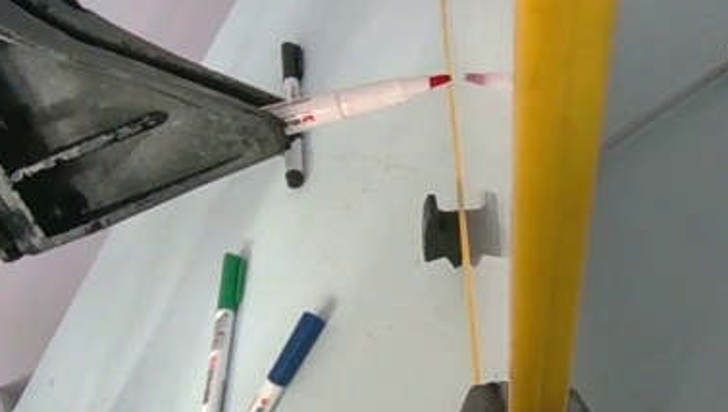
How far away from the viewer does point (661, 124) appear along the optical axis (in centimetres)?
31.7

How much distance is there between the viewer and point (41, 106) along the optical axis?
0.282m

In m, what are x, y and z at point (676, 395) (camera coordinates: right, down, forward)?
(0.102, 0.062, 0.256)

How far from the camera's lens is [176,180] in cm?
28.5

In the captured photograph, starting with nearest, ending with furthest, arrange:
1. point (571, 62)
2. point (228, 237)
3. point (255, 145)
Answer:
point (571, 62), point (255, 145), point (228, 237)

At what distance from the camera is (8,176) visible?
0.276 meters

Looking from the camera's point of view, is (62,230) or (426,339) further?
(426,339)

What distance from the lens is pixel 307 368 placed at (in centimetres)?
44.3

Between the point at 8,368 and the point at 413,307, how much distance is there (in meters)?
0.571

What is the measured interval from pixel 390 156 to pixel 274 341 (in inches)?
4.83

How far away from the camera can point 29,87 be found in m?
0.281

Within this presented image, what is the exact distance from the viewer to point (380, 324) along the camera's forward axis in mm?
409

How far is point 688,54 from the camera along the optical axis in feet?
1.058

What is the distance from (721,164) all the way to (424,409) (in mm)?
162

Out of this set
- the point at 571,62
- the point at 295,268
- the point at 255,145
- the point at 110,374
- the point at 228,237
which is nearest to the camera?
the point at 571,62

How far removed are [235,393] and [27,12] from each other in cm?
26.1

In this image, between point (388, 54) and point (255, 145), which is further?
point (388, 54)

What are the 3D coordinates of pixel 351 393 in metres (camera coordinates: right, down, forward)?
(-0.006, 0.091, 0.402)

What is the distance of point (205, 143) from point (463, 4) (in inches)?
9.71

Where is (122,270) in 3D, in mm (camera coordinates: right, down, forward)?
(-190, 55, 719)

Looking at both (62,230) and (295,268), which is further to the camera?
(295,268)

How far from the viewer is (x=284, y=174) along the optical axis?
0.549 meters

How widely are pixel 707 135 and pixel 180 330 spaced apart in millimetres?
397
